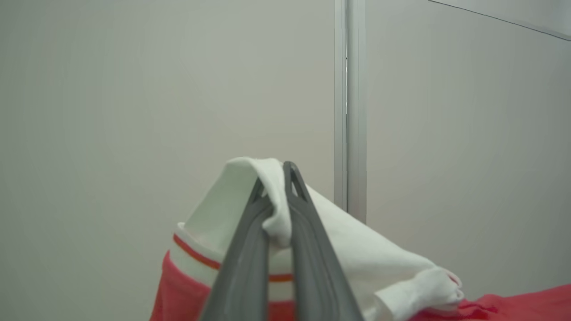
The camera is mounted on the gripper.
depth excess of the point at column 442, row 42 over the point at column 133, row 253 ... 164 mm.
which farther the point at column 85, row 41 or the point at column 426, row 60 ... The point at column 426, row 60.
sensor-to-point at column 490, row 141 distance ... 524 mm.
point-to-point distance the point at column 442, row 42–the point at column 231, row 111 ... 525 mm.
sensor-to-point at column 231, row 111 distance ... 407 mm.
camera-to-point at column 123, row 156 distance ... 361 mm.
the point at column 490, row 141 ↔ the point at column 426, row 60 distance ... 258 mm.
